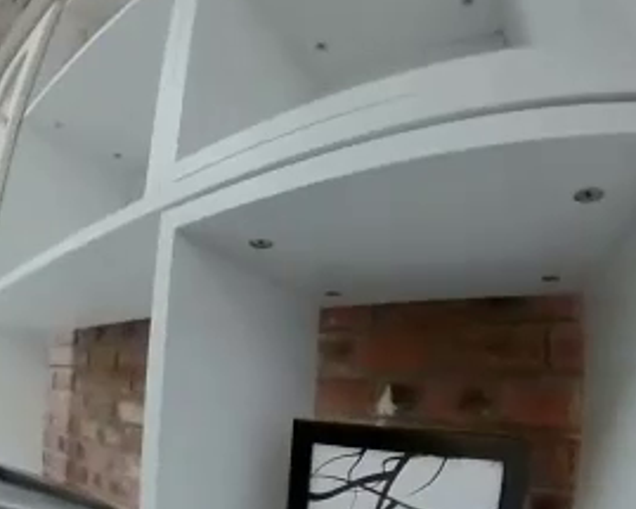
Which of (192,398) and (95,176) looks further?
(95,176)

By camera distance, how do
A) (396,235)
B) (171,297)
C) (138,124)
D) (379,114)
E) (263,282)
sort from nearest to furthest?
1. (379,114)
2. (171,297)
3. (396,235)
4. (263,282)
5. (138,124)

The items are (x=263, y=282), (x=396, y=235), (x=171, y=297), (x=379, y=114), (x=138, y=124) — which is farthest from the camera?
(x=138, y=124)

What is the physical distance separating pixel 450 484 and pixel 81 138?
28.35 inches

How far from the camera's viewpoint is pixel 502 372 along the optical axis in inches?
15.27

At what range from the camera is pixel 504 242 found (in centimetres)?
23.4

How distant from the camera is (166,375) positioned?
183 mm

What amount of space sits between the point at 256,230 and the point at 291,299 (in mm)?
116

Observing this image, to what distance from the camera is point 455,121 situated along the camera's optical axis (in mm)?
163

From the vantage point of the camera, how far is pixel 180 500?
6.63 inches

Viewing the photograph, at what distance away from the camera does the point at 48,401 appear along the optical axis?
692 mm

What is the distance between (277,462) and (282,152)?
0.235m

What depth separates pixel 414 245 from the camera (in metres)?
0.247

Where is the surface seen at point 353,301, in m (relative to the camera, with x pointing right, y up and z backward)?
(0.037, -0.047, -0.377)

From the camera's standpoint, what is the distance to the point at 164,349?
0.187 meters

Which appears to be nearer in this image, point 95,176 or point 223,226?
point 223,226

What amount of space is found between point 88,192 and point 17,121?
17.8 centimetres

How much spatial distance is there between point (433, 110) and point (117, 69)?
0.481 metres

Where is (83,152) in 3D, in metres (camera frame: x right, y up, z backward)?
(-0.410, 0.215, -0.586)

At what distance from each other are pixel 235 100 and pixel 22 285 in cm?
33.3

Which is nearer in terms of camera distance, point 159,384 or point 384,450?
point 159,384

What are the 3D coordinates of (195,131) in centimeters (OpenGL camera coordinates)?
(-8.4, 9.3, -25.6)

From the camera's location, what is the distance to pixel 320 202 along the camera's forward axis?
198mm
